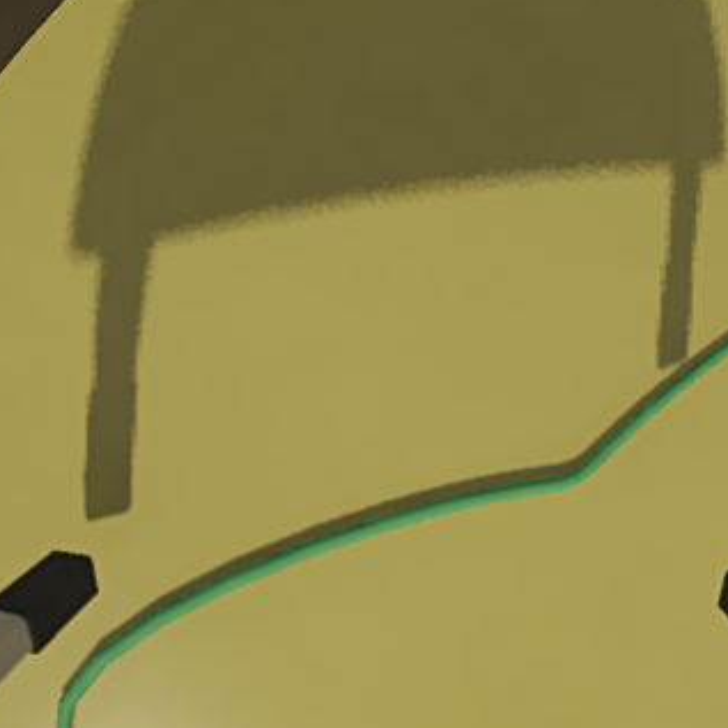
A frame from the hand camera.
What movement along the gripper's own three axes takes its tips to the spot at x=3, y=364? 7.9 centimeters left, 3.7 centimeters up, 1.3 centimeters forward.
